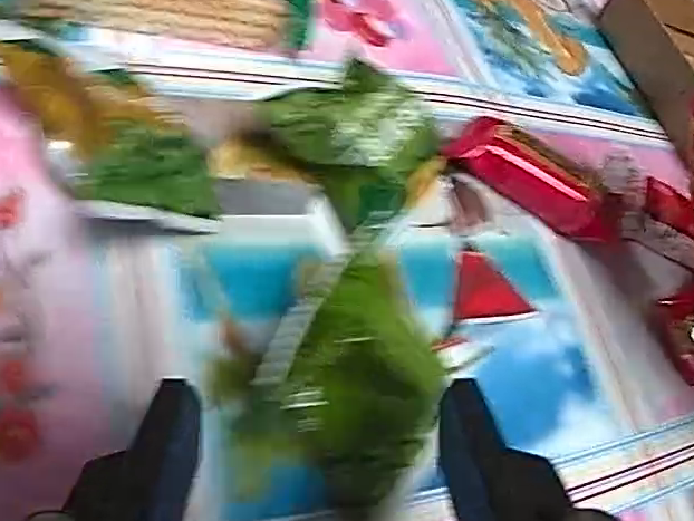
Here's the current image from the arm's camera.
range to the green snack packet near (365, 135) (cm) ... 18
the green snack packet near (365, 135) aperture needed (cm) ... 4
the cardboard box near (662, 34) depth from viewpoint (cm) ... 32
